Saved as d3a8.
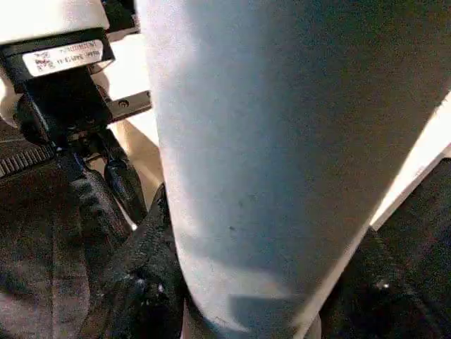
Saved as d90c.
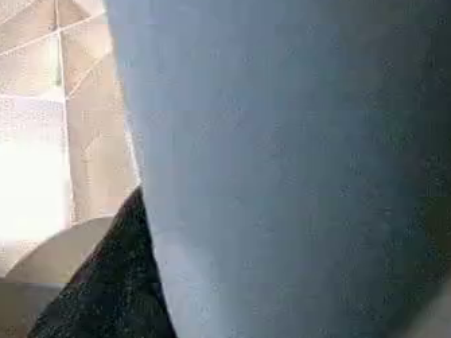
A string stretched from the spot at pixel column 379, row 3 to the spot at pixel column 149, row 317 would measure 54 mm.
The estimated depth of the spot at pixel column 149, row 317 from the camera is 75 mm.
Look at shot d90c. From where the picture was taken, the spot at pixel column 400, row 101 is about 41 mm away.
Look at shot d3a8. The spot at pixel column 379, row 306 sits 68 mm from the camera.
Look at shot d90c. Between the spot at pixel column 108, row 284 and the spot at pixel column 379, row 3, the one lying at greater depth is the spot at pixel column 108, row 284.
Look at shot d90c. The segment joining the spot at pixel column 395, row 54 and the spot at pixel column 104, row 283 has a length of 53 mm.
